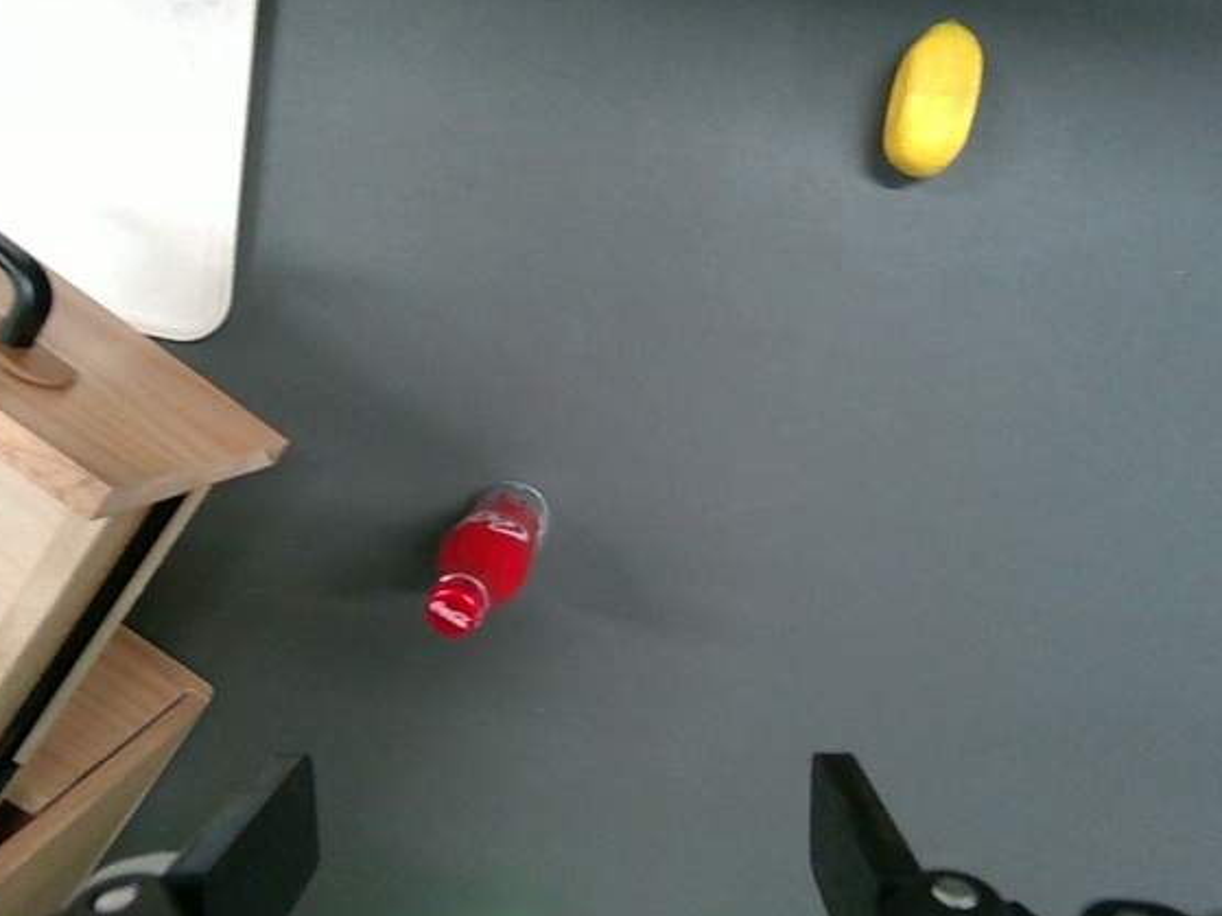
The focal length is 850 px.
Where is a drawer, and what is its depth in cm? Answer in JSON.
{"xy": [29, 427], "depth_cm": 28.0}
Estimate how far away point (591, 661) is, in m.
0.630
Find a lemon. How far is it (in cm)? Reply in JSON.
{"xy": [932, 97], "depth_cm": 49.5}
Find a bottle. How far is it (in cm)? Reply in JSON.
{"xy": [484, 565], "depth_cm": 45.8}
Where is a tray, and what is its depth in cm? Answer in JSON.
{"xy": [95, 110], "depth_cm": 55.2}
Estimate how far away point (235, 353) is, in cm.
58.6
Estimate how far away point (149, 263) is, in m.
0.572
